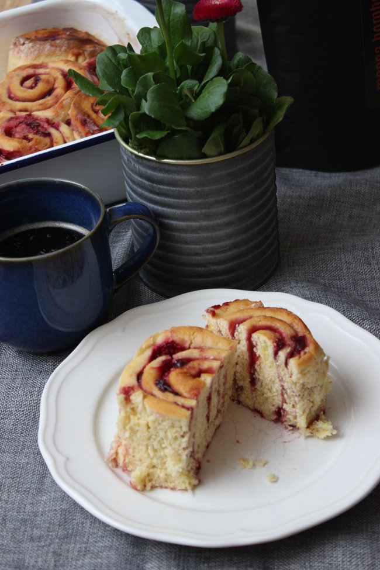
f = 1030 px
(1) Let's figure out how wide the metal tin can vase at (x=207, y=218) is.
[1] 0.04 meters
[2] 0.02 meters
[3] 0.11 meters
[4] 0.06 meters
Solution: 3
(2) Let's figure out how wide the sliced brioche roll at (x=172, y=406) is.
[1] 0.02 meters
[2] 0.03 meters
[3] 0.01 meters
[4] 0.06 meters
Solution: 4
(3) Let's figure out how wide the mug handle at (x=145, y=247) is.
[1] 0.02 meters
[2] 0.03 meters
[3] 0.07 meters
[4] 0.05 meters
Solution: 2
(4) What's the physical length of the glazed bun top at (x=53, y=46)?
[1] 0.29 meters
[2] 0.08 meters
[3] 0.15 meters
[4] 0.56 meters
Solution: 2
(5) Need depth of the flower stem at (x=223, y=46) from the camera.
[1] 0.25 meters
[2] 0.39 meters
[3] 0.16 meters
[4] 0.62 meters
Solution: 4
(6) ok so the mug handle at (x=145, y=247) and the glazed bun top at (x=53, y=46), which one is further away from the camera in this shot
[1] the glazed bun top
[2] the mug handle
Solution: 1
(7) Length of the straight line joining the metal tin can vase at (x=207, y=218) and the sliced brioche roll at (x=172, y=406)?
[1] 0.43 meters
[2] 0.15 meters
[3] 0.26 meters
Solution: 2
